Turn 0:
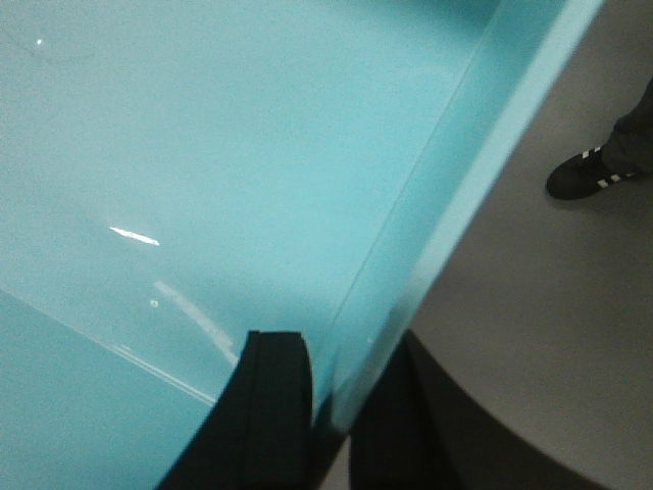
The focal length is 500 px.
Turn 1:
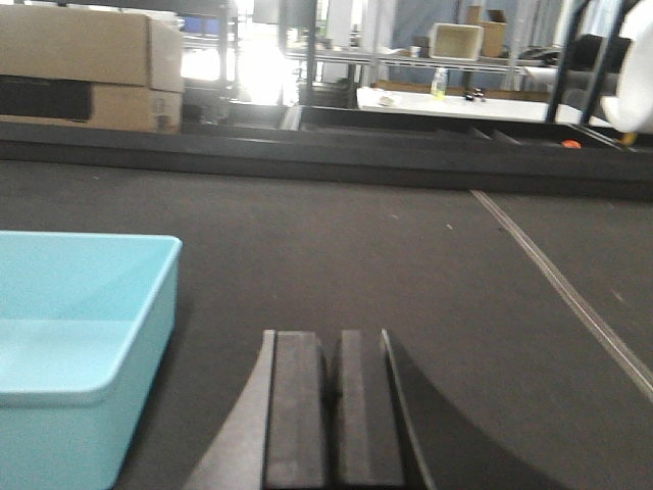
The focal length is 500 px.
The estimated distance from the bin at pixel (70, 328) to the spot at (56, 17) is 676 millimeters.
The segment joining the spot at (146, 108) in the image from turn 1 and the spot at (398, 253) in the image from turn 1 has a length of 592 millimeters.
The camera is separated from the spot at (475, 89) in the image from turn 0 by 155 millimeters.
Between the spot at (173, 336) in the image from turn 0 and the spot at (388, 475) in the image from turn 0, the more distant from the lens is the spot at (173, 336) in the image from turn 0.
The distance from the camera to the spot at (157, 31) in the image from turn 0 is 195 millimeters.
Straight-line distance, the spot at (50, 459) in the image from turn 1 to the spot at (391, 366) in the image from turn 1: 325 millimeters.
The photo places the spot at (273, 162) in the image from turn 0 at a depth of 202 millimeters.
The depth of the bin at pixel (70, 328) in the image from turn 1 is 522 millimeters.
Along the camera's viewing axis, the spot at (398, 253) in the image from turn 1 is 734 millimeters out.
